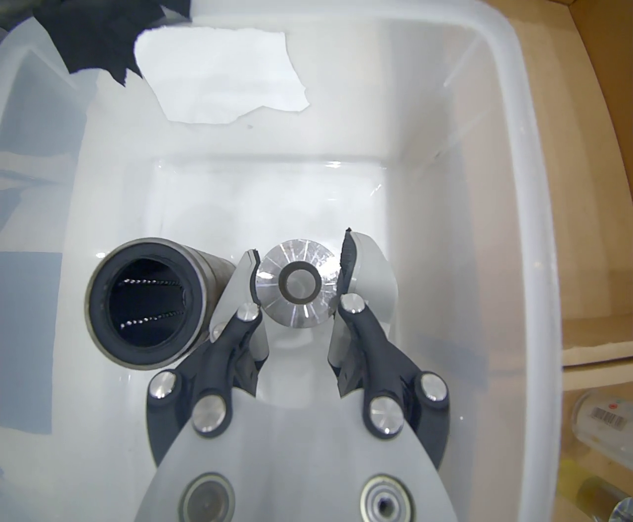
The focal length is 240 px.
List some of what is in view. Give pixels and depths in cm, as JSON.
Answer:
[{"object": "disc", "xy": [296, 290], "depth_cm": 11.1}, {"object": "bin", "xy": [524, 207], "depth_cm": 6.8}, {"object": "bearing", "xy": [142, 309], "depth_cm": 10.5}]

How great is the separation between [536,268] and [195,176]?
0.19 m

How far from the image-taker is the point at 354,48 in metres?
0.09

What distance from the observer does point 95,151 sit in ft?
0.45

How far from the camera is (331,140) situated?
0.15 m

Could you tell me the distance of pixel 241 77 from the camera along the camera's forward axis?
10.7cm

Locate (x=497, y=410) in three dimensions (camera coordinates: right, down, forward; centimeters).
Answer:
(6.1, 5.2, 7.1)

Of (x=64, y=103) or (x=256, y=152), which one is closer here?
(x=64, y=103)

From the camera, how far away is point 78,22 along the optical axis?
3.10 inches

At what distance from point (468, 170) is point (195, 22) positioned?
11.9cm

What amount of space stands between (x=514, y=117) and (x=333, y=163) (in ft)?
0.37

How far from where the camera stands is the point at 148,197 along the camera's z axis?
168 millimetres

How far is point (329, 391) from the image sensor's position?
15.2cm

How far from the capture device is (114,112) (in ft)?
0.41

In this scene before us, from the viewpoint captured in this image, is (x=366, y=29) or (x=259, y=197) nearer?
(x=366, y=29)

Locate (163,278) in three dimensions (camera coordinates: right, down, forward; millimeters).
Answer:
(-71, 14, 114)

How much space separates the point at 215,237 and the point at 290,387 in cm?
11.3

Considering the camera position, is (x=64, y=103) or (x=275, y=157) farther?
(x=275, y=157)
